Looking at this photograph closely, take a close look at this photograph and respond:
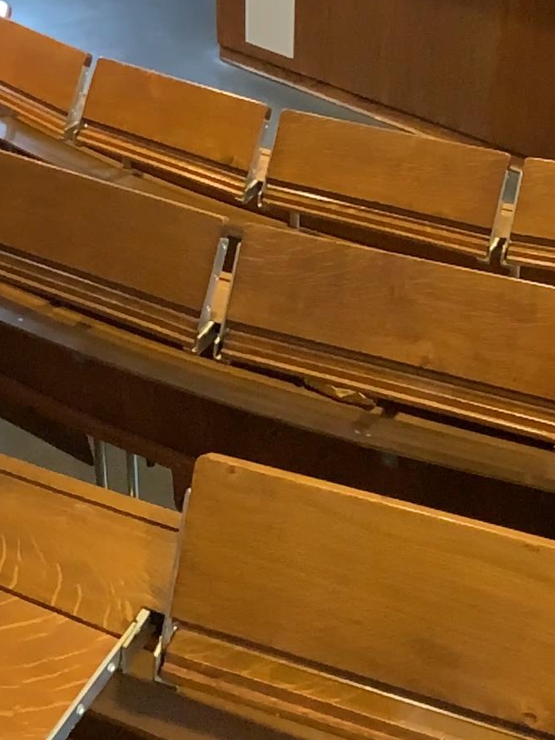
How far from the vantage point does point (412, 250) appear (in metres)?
2.83

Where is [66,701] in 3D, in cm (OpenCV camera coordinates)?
(-19, 30, 122)

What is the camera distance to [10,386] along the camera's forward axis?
2800 millimetres

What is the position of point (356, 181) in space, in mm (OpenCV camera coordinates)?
(173, -407, 2850)

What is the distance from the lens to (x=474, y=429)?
202 centimetres

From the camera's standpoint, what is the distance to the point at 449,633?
3.86ft

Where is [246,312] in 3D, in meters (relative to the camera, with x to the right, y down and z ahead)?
(-0.05, -0.09, 2.06)

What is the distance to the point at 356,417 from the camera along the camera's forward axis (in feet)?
6.99

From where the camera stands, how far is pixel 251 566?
1.23 m

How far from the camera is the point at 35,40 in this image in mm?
3329

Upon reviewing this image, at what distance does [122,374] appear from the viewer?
2.41 meters

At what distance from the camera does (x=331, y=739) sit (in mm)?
1249

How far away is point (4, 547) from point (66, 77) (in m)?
2.11

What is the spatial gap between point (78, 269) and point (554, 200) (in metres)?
1.02
